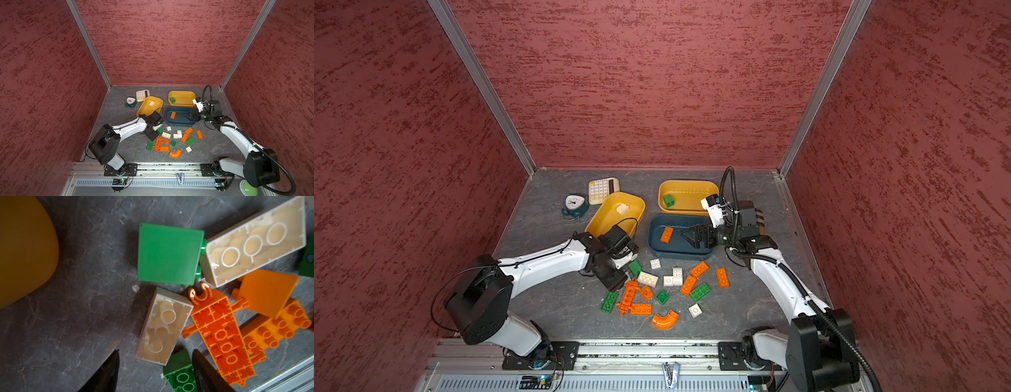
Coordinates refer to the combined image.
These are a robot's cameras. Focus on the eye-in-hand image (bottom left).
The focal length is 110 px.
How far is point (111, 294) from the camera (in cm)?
10.8
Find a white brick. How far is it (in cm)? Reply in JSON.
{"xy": [164, 324], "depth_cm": 9.5}
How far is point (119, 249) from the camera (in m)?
0.096
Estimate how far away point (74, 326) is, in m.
0.119
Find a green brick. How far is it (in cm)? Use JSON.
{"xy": [180, 367], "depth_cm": 11.2}
